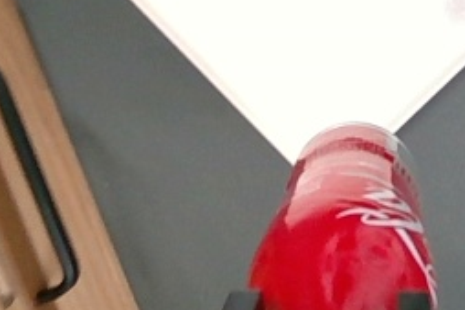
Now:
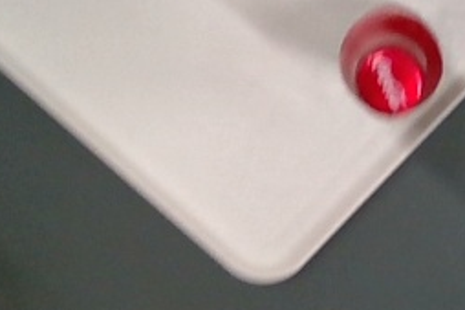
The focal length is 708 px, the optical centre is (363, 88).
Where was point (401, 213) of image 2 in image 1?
[438, 132]
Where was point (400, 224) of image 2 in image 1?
[436, 142]
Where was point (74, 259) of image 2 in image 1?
[167, 157]
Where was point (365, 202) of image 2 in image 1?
[409, 122]
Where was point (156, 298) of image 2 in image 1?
[232, 193]
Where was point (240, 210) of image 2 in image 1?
[307, 122]
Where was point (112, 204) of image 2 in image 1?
[203, 112]
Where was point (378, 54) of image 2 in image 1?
moved
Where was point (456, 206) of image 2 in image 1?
out of view
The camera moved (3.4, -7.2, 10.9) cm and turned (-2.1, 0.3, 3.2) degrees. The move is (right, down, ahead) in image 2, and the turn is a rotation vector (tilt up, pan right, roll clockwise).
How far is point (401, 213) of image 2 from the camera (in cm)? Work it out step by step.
In image 1: (438, 132)
Lens distortion: small
Corrected for the turn = (438, 132) rotated by (2.1, -0.3, -3.2) degrees = (436, 102)
Shift in y = 102 - 213 = -111 px
Pixels from centre = 102 - 88 = 14 px
Depth = (focal length * move down - pixels from centre * move ahead) / shift = (708 * (-7.2) - 14 * 10.9) / (-111) = (-5097.6 - 152.6) / (-111) = -5250.2 / (-111) = 47.3 cm
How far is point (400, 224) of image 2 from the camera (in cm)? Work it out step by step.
In image 1: (436, 142)
Lens distortion: small
Corrected for the turn = (436, 142) rotated by (2.1, -0.3, -3.2) degrees = (434, 112)
Shift in y = 112 - 224 = -112 px
Pixels from centre = 112 - 88 = 24 px
Depth = (focal length * move down - pixels from centre * move ahead) / shift = (708 * (-7.2) - 24 * 10.9) / (-112) = (-5097.6 - 261.6) / (-112) = -5359.2 / (-112) = 47.9 cm
